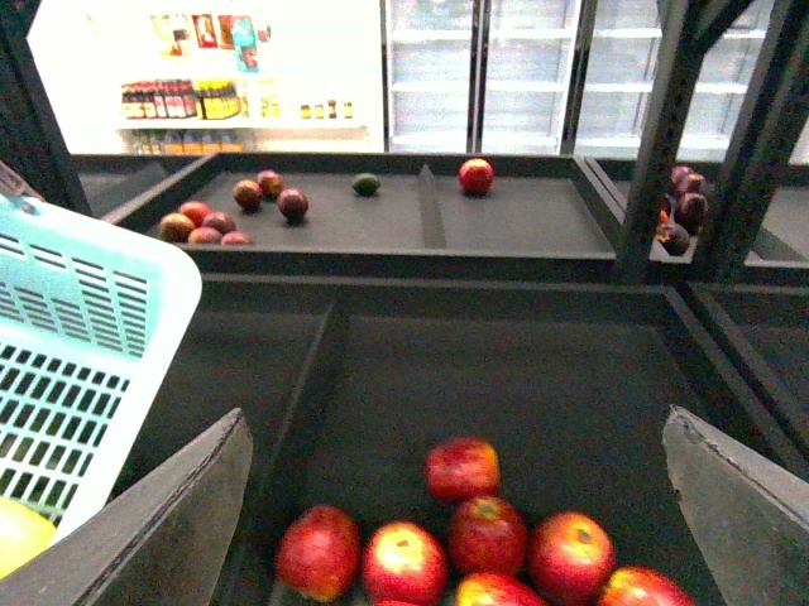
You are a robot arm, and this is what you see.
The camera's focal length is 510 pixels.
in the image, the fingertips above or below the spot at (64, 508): above
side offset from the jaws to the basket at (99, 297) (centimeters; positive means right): -26.4
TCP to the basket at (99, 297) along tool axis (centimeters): 28.9
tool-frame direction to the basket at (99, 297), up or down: down
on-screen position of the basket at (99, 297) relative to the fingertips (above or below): above
